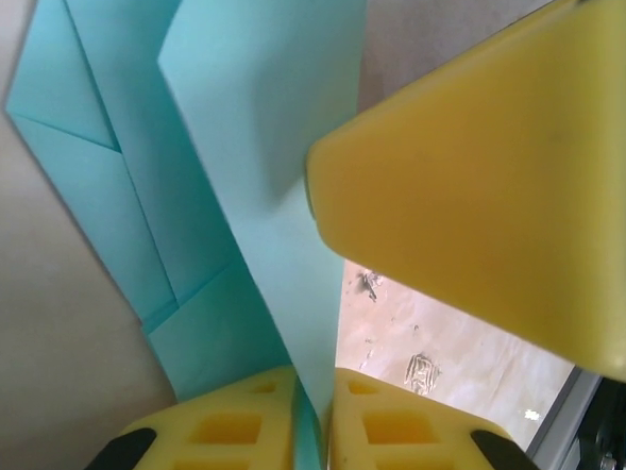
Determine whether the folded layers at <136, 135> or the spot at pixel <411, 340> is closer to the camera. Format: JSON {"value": "folded layers at <136, 135>"}
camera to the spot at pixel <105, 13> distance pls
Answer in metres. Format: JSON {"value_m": 0.064}
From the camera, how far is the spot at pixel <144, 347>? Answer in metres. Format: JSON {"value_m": 0.074}
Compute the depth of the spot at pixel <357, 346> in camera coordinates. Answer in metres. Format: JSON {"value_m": 0.113}
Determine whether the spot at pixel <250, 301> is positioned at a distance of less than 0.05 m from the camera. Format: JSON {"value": false}
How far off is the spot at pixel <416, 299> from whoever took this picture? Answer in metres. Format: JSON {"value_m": 0.128}
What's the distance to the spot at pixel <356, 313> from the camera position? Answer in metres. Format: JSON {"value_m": 0.111}
